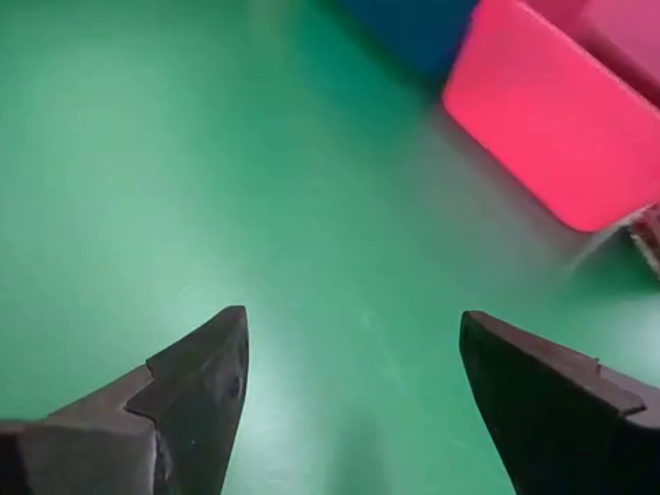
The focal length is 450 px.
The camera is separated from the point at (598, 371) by 7.3 cm.
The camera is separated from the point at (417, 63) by 26.2 cm.
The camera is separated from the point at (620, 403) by 6.2 cm.
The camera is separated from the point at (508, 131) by 22.7 cm.
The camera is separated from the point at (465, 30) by 22.9 cm.
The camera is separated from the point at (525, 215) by 22.6 cm.
